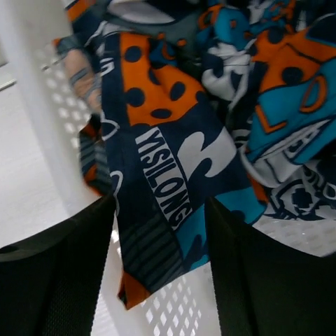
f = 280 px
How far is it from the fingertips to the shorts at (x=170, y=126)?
Around 1.9 inches, I'd say.

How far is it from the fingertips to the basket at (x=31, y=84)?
Around 4.1 inches, I'd say.

